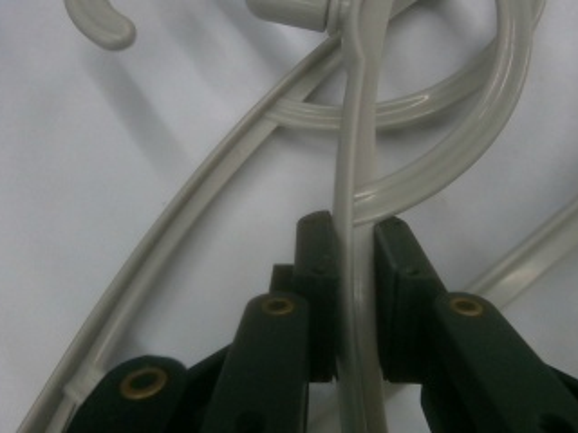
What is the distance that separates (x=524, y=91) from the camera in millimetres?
134

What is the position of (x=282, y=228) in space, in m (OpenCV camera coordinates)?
(-0.002, 0.004, 0.135)

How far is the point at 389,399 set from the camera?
103mm

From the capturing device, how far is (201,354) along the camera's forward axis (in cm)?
13.1

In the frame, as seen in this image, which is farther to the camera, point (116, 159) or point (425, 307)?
point (116, 159)

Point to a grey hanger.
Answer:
(354, 253)

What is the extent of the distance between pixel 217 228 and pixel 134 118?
5.4cm

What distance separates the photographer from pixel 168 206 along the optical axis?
0.436 ft

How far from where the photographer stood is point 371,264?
8.6cm

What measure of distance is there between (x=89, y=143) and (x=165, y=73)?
0.128ft

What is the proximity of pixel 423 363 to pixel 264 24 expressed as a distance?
5.28 inches

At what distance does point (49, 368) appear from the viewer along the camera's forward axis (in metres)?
0.14

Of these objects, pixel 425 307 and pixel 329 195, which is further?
pixel 329 195

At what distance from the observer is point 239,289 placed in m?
0.13

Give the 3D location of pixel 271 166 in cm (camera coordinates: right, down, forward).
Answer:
(-0.6, -1.8, 14.0)

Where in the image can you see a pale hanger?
(354, 136)

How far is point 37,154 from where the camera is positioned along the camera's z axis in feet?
0.50

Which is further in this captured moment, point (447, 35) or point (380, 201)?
point (447, 35)

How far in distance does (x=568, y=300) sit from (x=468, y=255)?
33 millimetres
